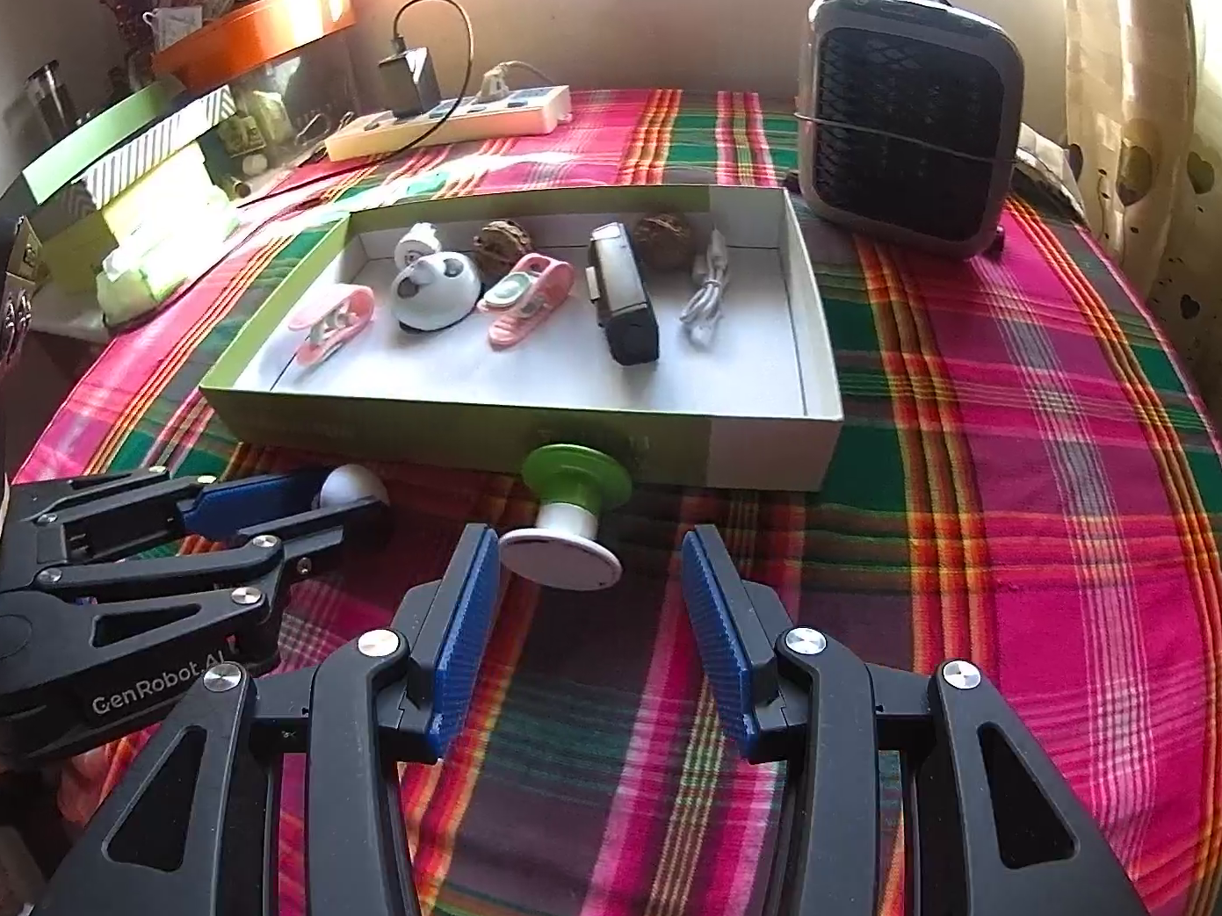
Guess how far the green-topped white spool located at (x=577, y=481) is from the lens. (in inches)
About 5.9 inches
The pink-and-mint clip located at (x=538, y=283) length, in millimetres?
About 45 millimetres
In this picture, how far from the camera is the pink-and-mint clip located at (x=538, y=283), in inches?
About 8.8 inches
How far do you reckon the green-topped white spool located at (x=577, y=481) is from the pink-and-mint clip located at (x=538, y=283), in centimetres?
About 10.6 centimetres
